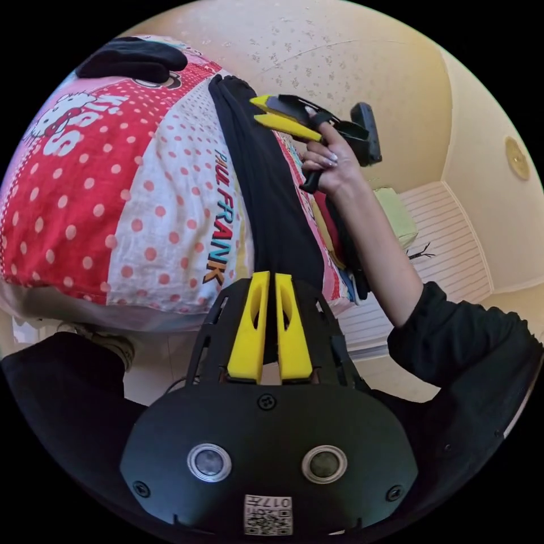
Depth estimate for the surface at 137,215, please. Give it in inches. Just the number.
3.3

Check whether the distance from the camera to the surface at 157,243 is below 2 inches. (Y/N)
N

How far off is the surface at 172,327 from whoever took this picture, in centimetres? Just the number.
22.8

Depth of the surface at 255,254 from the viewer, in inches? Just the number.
7.9

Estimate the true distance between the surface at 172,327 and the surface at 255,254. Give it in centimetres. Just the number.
18.6

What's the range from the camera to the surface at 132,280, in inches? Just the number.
3.5

